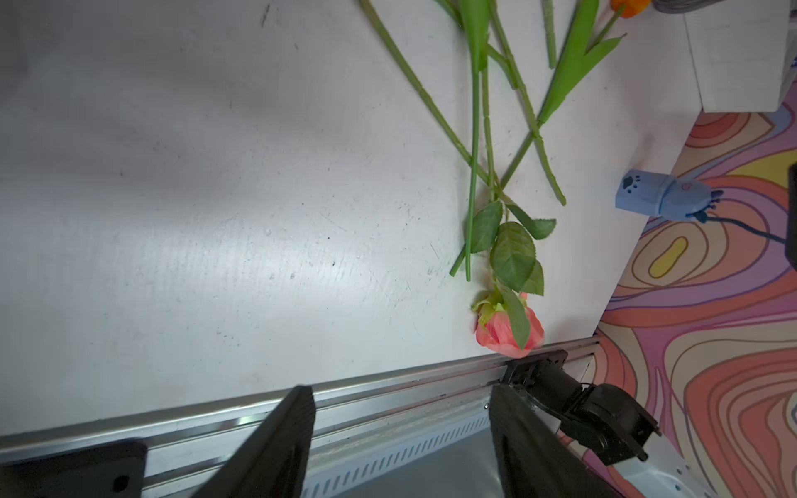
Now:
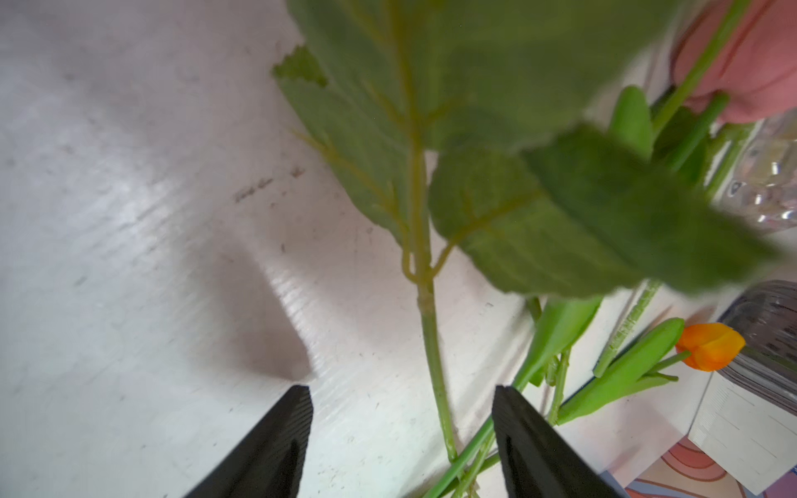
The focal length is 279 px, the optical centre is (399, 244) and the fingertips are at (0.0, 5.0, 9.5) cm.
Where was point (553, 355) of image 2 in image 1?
[488, 44]
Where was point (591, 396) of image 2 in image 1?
[558, 86]
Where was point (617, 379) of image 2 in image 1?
[569, 59]
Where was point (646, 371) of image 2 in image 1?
[593, 40]
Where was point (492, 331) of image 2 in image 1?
[446, 59]
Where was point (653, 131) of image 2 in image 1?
out of view
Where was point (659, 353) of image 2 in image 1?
[592, 17]
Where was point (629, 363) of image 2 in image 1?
[573, 39]
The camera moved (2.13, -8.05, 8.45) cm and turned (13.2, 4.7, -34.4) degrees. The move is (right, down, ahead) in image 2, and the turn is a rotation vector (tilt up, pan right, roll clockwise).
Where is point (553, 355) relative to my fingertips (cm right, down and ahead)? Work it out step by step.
Same point in image 1: (488, 44)
Lens distortion: small, but non-square pixels can throw off triangulation
Depth by eye ≈ 12.1 cm
Right of the camera ≈ 6.7 cm
Down from the camera ≈ 4.5 cm
From the fingertips = (right, down, depth) − fingertips = (6.7, 4.5, 12.1) − (0.0, 5.0, 9.5) = (6.7, -0.5, 2.6) cm
Between the fingers? no
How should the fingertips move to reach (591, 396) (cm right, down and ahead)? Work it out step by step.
Same point in image 1: (558, 86)
Lens distortion: small, but non-square pixels can throw off triangulation
Depth by eye ≈ 20.3 cm
Right of the camera ≈ 14.0 cm
Down from the camera ≈ 10.4 cm
From the fingertips = (right, down, depth) − fingertips = (14.0, 10.4, 20.3) − (0.0, 5.0, 9.5) = (14.0, 5.4, 10.8) cm
Between the fingers? no
